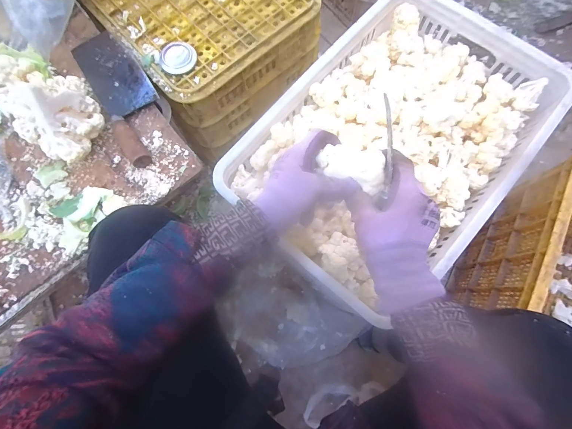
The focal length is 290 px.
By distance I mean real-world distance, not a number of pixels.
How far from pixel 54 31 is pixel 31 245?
0.34 m

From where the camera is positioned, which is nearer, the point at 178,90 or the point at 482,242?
the point at 178,90

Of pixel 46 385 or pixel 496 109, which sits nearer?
pixel 46 385

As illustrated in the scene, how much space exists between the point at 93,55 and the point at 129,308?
506 mm

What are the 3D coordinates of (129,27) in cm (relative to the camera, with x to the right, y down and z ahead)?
(-29.8, -35.5, 56.6)

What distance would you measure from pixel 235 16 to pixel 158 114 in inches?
9.65

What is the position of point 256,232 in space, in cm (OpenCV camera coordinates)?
(-2.8, 1.8, 27.8)

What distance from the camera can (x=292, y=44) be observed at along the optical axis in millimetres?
589

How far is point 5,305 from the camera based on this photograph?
0.42m

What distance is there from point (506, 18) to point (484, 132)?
28.54 inches

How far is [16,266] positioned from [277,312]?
0.47m

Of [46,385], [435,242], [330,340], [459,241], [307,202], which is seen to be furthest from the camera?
[330,340]

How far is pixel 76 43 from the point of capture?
55.5cm

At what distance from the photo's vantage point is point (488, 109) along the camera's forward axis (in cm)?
51.5

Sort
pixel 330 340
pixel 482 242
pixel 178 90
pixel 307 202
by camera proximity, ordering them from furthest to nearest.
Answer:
pixel 482 242 > pixel 330 340 > pixel 178 90 > pixel 307 202

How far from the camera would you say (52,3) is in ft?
1.52

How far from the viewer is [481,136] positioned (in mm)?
520

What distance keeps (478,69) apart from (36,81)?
74.2 cm

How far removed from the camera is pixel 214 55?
53.7 cm

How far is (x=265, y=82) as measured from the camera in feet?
2.02

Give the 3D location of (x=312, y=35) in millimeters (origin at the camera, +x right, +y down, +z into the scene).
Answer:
(55, -369, 614)

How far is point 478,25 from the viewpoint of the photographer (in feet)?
1.75
